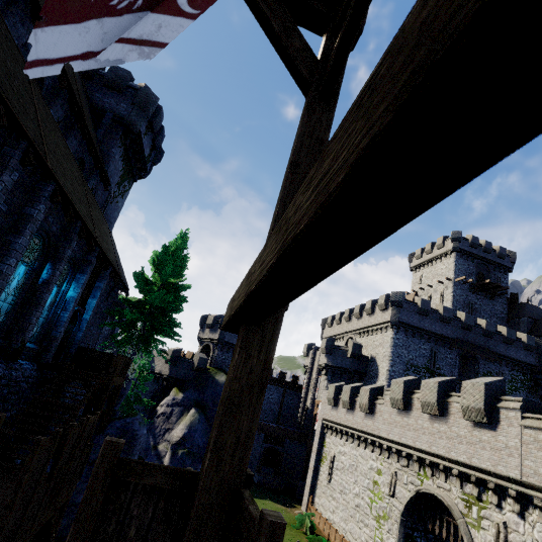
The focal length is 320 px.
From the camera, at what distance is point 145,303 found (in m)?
22.3

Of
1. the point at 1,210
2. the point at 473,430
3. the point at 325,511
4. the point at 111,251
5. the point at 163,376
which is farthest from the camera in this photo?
the point at 163,376

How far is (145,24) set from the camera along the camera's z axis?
9.94ft

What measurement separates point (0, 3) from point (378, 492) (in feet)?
98.5

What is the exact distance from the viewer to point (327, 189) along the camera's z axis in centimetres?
97

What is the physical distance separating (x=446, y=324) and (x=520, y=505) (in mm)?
27160

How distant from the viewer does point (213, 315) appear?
4362cm

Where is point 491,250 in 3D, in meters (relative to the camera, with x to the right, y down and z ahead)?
(33.71, -2.99, 49.54)

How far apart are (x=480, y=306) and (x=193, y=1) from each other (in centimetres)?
5448

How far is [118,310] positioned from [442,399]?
21024mm

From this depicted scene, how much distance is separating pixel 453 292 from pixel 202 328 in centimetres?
3635

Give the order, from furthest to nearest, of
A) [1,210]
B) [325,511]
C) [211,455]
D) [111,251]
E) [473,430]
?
[325,511] → [111,251] → [473,430] → [1,210] → [211,455]

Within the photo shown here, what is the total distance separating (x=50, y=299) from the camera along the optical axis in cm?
1397

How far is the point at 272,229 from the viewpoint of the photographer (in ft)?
10.8

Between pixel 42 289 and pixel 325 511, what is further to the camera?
pixel 325 511

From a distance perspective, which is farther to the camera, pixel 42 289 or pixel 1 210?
pixel 42 289

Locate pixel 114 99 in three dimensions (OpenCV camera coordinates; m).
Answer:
(-11.37, -12.39, 24.24)

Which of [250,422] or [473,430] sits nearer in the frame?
[250,422]

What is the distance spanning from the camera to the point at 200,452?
104ft

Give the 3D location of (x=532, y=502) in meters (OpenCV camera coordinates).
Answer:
(10.36, 9.19, 12.37)

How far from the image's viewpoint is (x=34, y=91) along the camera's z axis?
11097 millimetres

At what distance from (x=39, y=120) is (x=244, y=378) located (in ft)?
39.1

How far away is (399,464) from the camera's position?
19750 mm
